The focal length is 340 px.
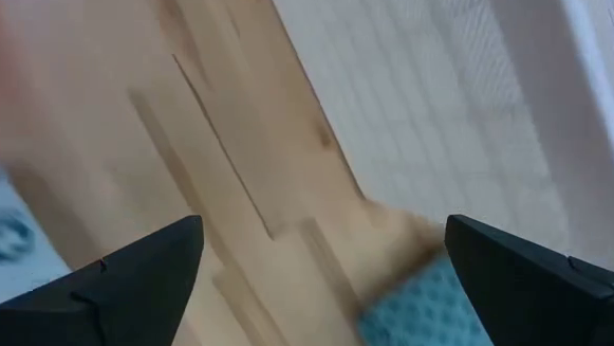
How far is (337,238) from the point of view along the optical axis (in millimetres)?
316

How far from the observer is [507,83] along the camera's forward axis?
0.128 m

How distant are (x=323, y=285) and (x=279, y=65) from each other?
0.657 ft

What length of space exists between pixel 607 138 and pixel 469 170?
0.218 ft

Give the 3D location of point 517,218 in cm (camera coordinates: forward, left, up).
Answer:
(15.8, -9.7, -2.1)

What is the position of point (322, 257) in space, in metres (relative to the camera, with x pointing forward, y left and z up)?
(0.311, -0.014, -0.077)

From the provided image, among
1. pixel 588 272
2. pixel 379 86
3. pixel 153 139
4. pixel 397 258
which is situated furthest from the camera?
pixel 397 258

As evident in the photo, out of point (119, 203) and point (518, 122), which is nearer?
point (518, 122)

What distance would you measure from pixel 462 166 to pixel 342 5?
0.112 metres

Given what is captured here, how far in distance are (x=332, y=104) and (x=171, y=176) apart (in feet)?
0.463

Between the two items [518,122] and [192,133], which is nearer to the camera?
[518,122]

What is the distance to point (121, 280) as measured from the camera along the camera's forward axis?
64 mm

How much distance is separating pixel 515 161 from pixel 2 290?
0.897 feet

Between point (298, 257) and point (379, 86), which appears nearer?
point (379, 86)

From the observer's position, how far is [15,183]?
23.5cm

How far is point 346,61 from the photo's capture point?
0.747 ft

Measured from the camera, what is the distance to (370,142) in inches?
9.99

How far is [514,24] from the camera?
0.377ft

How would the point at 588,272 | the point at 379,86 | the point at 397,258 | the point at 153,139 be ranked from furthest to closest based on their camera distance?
the point at 397,258 > the point at 153,139 > the point at 379,86 > the point at 588,272

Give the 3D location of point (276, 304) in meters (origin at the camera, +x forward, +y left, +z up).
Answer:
(0.296, 0.027, -0.114)

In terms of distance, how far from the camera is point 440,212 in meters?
0.217

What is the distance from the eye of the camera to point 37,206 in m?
0.239

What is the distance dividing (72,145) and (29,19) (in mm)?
94
